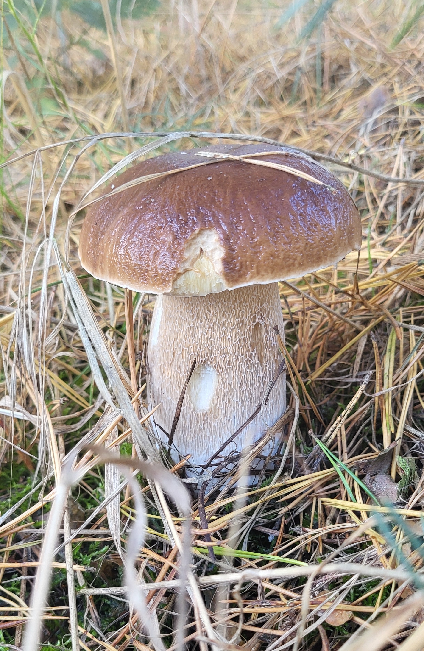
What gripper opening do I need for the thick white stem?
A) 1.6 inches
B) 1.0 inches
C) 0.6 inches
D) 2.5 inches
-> D) 2.5 inches
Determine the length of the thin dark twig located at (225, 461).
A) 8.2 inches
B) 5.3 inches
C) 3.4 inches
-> C) 3.4 inches
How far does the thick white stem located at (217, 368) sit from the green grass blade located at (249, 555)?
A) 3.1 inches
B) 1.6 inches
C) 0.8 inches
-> A) 3.1 inches
